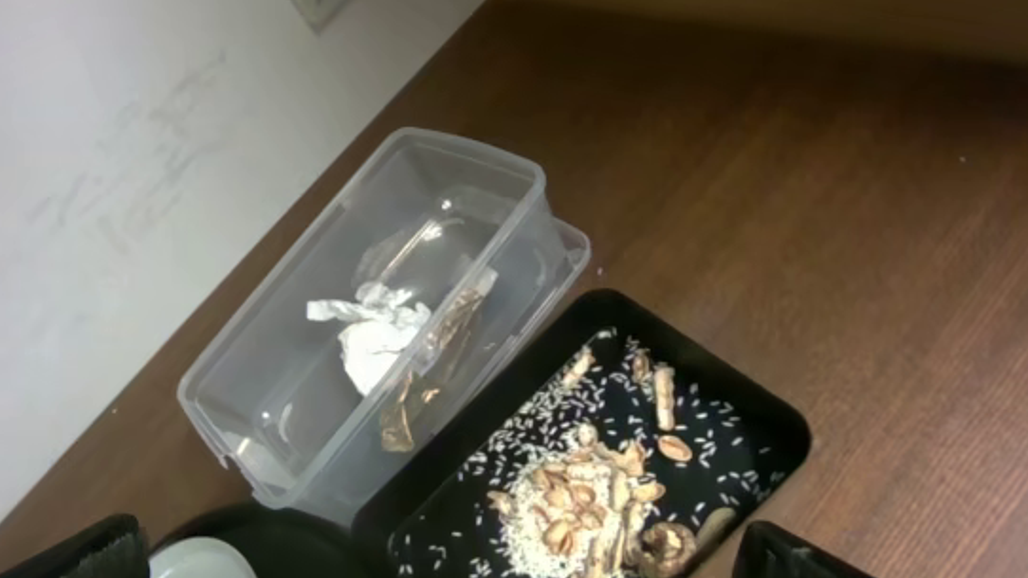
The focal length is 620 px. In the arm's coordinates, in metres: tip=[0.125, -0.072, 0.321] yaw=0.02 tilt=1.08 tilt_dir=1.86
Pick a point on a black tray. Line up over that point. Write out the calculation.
Black tray: at (427, 506)
Spot straight below the gripper: below the image
Error right in the image ~ -0.175 m
Error up in the image ~ 0.123 m
Image right, in the arm's axes = (cos(yaw), sin(yaw)) = (cos(0.02), sin(0.02)) = (1.000, 0.020)
Image up, in the arm's axes = (-sin(yaw), cos(yaw)) = (-0.020, 1.000)
Move = error right * image right + error up * image up = -0.175 * (1.000, 0.020) + 0.123 * (-0.020, 1.000) = (-0.177, 0.119) m
Target = tip + move = (0.125, -0.072) + (-0.177, 0.119) = (-0.052, 0.047) m
Distance to move = sqrt((-0.177)**2 + 0.119**2) = 0.213 m
Already lined up (within 0.02 m)? 0.213 >= 0.02, so no
